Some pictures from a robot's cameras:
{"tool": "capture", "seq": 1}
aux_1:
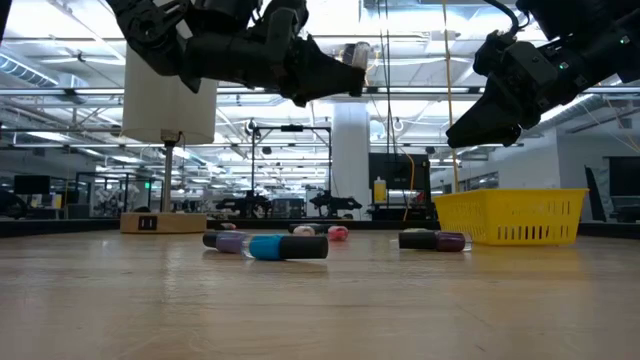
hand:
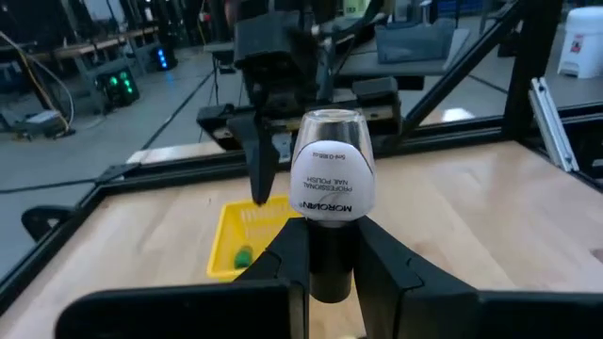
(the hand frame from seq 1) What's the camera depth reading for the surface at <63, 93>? 376.4cm
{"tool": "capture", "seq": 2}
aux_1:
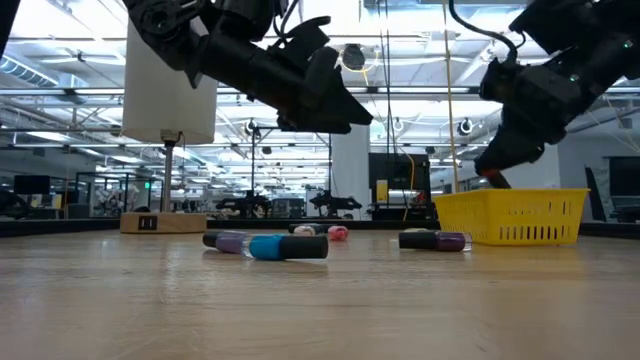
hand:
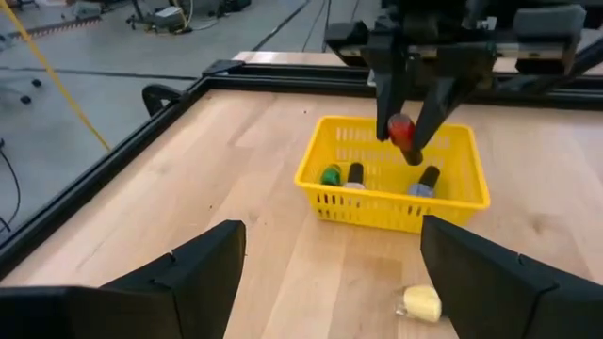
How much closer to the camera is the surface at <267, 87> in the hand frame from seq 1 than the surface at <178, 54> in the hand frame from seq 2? 291.9cm
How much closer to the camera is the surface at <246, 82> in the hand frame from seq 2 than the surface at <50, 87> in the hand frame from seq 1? 313.1cm
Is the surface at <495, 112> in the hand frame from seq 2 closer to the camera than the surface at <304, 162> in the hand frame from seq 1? no
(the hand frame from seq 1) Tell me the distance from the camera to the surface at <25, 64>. 341.7cm
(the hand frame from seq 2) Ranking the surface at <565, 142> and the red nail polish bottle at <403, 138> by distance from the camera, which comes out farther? the surface at <565, 142>
